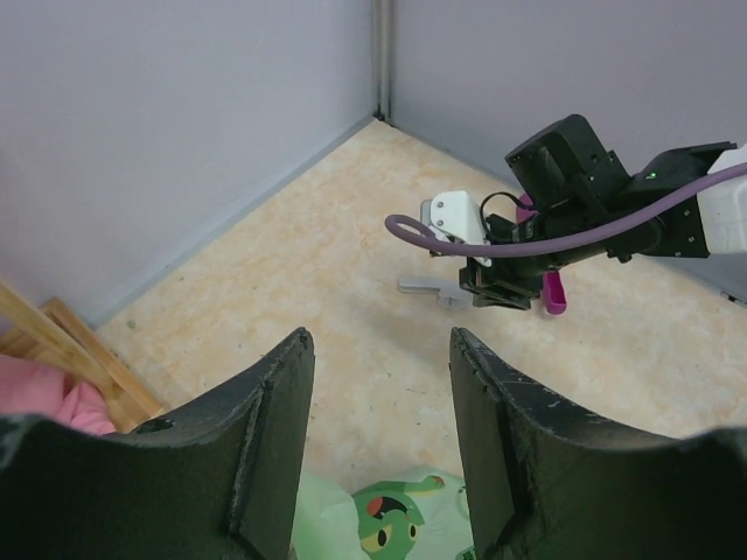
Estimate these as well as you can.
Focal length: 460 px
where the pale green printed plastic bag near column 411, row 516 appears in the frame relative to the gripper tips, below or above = below
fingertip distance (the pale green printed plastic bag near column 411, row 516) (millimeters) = 265
